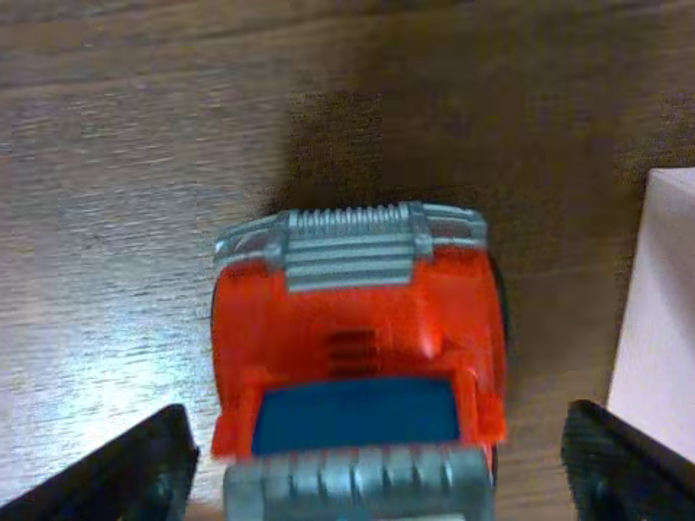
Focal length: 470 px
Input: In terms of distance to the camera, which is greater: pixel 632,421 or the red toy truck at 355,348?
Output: pixel 632,421
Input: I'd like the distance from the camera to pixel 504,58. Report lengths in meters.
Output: 0.101m
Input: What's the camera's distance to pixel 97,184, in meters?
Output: 0.118m
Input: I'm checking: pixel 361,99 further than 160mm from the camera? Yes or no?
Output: no
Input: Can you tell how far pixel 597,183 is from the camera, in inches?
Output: 4.4in
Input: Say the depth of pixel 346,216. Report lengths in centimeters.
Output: 9.3cm
